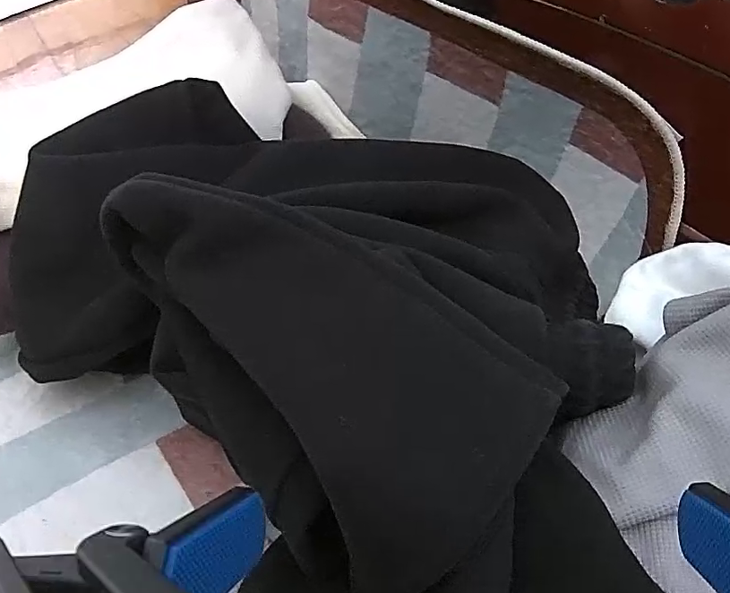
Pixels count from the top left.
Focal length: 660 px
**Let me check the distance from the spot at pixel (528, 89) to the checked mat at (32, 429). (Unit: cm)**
44.4

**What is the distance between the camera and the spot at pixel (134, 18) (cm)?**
122.7

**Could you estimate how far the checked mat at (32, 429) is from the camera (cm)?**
43.6

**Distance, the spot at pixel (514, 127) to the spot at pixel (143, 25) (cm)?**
95.4

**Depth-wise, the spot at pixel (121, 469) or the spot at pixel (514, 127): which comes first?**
spot at pixel (121, 469)

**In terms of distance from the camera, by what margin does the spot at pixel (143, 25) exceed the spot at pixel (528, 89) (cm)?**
69.4

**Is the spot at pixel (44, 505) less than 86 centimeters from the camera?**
yes

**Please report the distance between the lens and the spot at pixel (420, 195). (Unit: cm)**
39.8

